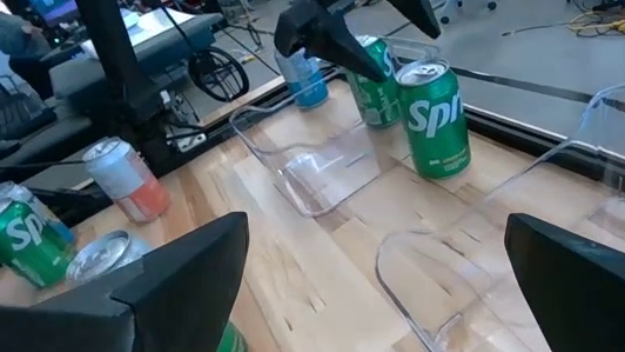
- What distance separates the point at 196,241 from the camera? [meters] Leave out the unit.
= 0.086
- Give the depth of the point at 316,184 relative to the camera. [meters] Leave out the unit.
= 0.511
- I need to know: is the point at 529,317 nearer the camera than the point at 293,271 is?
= yep
